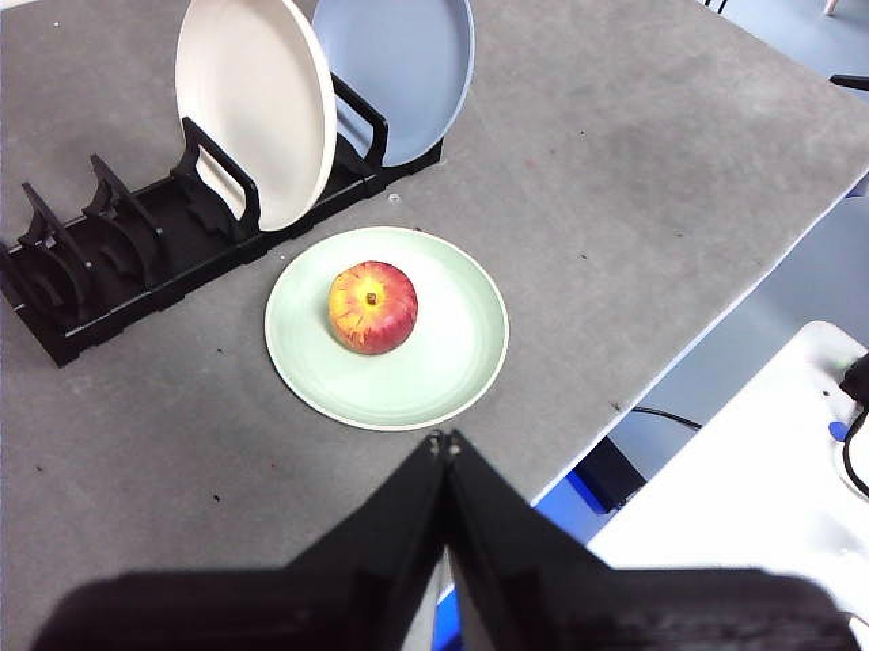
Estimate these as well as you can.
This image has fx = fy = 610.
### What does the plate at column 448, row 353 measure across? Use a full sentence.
The breadth of the plate at column 448, row 353 is about 20.0 centimeters.

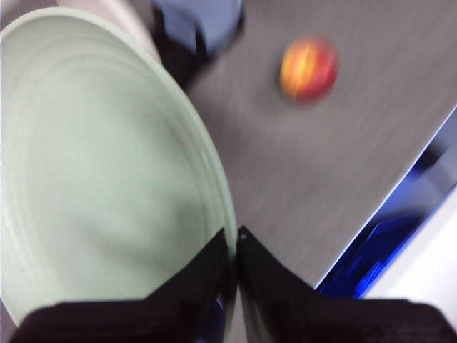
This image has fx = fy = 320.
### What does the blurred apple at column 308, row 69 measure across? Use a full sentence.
The breadth of the blurred apple at column 308, row 69 is about 7.5 centimeters.

